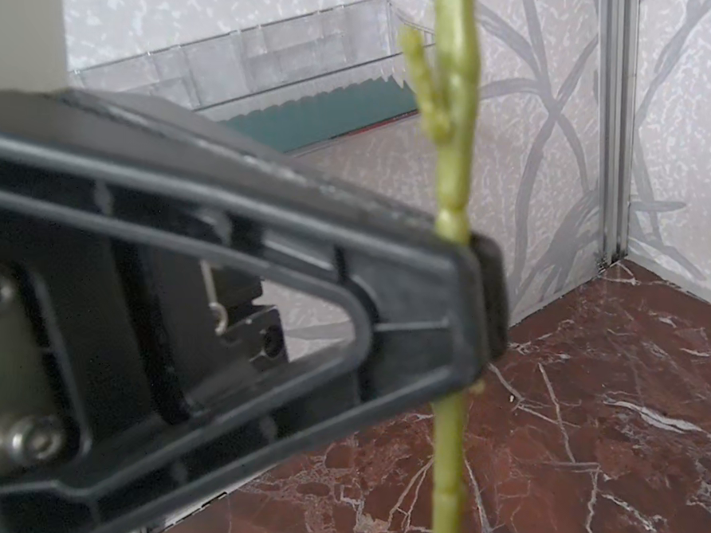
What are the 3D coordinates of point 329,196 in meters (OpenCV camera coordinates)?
(-0.003, -0.008, 0.070)

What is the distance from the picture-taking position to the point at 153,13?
1.588 ft

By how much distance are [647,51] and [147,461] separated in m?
0.737

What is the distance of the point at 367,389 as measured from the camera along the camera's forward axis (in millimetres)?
69

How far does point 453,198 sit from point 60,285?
0.059 meters

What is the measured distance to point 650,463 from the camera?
0.489m

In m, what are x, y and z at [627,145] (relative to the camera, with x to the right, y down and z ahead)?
(0.381, -0.157, 0.708)

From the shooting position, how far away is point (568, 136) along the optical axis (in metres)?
0.707

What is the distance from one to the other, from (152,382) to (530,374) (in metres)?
0.590

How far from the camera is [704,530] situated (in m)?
0.424

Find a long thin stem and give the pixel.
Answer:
(453, 146)

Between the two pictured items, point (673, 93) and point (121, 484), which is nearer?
point (121, 484)

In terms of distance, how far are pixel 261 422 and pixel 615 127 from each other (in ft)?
2.406

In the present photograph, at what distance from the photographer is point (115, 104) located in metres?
0.096

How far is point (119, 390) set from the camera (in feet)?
0.304

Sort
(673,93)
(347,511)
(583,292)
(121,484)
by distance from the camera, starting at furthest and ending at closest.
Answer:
(583,292) → (673,93) → (347,511) → (121,484)

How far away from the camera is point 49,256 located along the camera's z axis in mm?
85
